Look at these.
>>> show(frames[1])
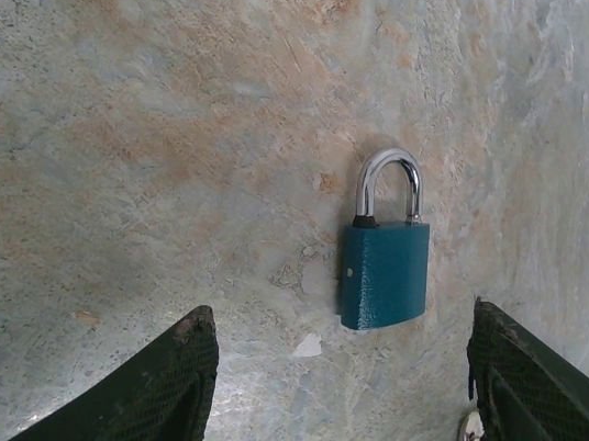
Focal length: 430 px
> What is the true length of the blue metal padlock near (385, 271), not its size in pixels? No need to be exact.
About 6cm.
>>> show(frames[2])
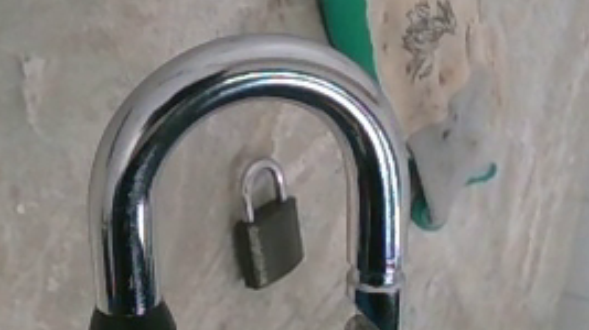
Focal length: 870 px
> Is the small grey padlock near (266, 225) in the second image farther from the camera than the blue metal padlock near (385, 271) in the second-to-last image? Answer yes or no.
Yes.
